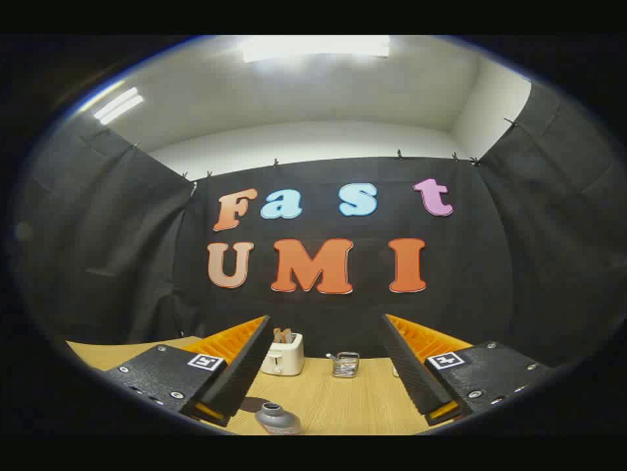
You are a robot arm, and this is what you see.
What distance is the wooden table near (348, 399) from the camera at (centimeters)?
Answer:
40.5 cm.
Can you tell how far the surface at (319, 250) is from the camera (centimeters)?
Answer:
94.0 cm.
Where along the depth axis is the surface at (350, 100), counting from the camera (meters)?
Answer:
1.641 m.
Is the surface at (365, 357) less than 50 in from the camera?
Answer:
Yes.
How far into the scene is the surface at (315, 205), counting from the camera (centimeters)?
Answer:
101.6 cm.
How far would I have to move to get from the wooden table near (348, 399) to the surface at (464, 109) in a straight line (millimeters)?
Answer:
2764 mm.
